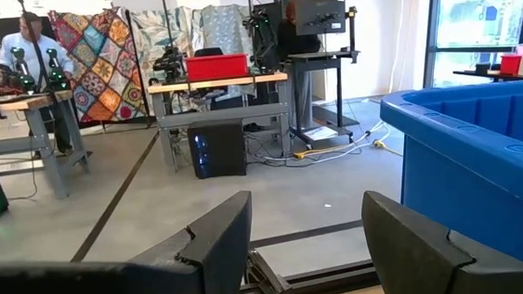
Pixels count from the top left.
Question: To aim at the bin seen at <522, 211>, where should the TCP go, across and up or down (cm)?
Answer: Aligning the claw with the bin seen at <522, 211> in the tool frame takes 10.6 cm to the right and 1.9 cm down.

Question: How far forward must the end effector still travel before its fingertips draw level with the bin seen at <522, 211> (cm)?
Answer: The axial distance from the jaws to the bin seen at <522, 211> is 2.8 cm.

